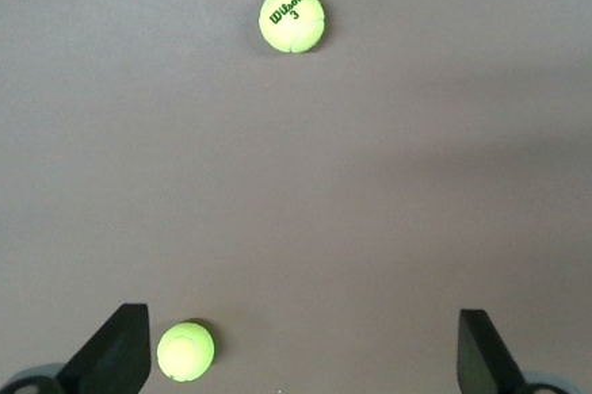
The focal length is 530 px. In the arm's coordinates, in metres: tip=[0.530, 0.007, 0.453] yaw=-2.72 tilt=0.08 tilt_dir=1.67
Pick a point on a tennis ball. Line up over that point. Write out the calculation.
Tennis ball: pixel (293, 12)
Going straight down, the gripper lands at: (338, 129)
Error right in the image ≈ -0.041 m
Error up in the image ≈ 0.130 m
Image right, in the arm's axes = (cos(yaw), sin(yaw)) = (cos(-2.72), sin(-2.72)) = (-0.912, -0.409)
Image up, in the arm's axes = (-sin(yaw), cos(yaw)) = (0.409, -0.912)
Move = error right × image right + error up × image up = -0.041 × (-0.912, -0.409) + 0.130 × (0.409, -0.912) = (0.091, -0.102) m
New position = tip + move = (0.530, 0.007) + (0.091, -0.102) = (0.621, -0.095) m
Distance to move = √(0.091² + (-0.102)²) = 0.137 m
Already lined up (within 0.02 m)? 0.137 ≥ 0.02, so no
